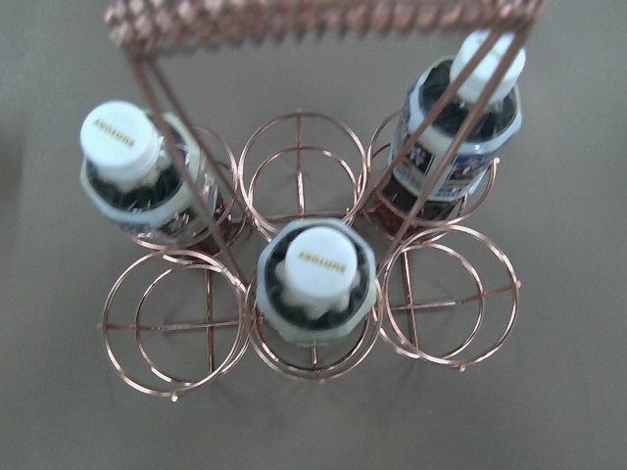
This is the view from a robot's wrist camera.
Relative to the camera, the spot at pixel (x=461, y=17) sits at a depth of 5 inches.
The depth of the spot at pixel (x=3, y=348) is 15 inches.
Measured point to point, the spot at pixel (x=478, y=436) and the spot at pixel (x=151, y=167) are 13 inches apart.
